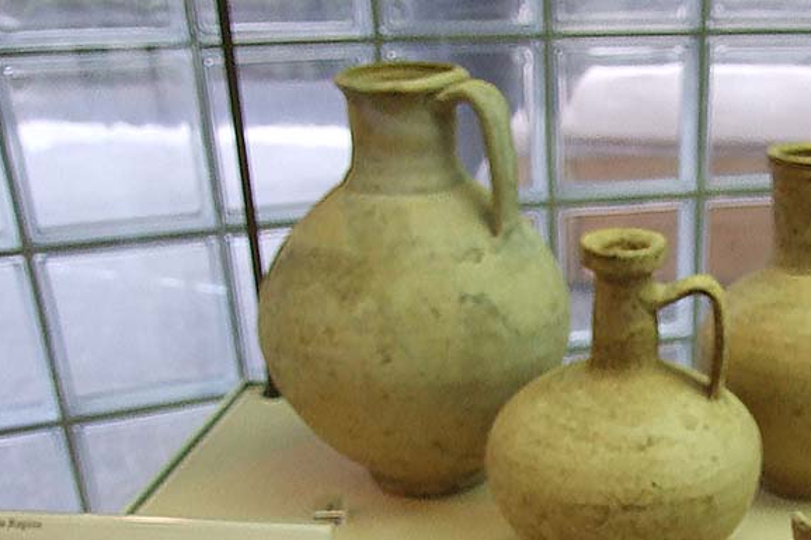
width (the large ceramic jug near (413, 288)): 0.21 metres.
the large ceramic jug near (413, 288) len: 0.31 metres.
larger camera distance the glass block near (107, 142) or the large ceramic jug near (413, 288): The glass block.
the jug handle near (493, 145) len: 0.11 metres.
